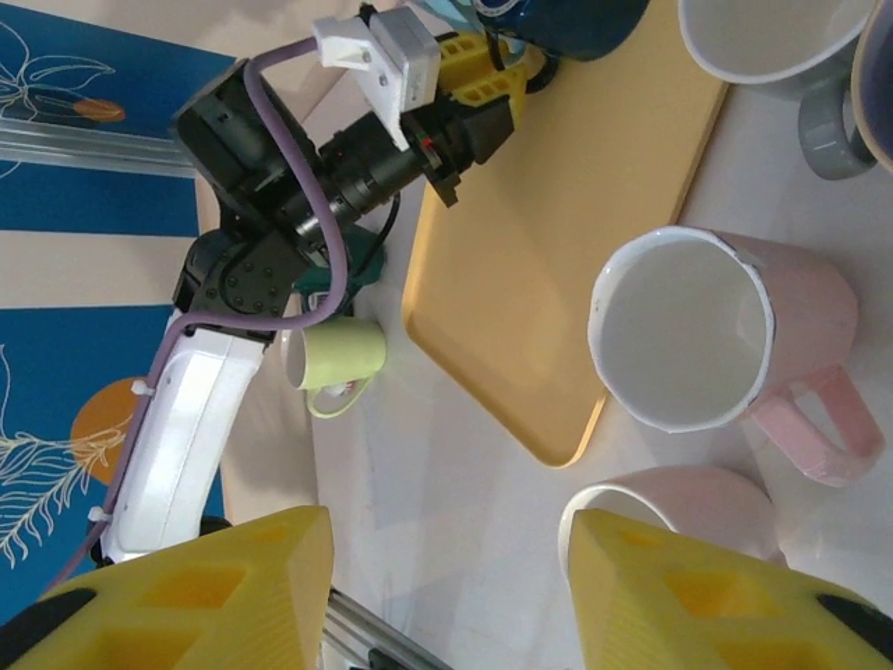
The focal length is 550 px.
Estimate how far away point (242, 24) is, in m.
0.602
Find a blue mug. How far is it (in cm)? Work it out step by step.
Pixel: (575, 28)
Opposite edges: (489, 30), (632, 30)
Apparent size = 632 − 489 = 143 px
Real size ≈ 9.3 cm
Distance from the camera = focal length × real size ÷ apparent size = 550 × 9.3 ÷ 143 = 35.8 cm
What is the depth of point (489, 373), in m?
0.492
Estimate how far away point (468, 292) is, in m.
0.509
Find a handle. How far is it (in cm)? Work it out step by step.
Pixel: (835, 154)
Opposite edges: (816, 85), (846, 178)
Apparent size = √((846 − 816)² + (178 − 85)²) = 98 px
Real size ≈ 3.6 cm
Distance from the camera = focal length × real size ÷ apparent size = 550 × 3.6 ÷ 98 = 20.2 cm
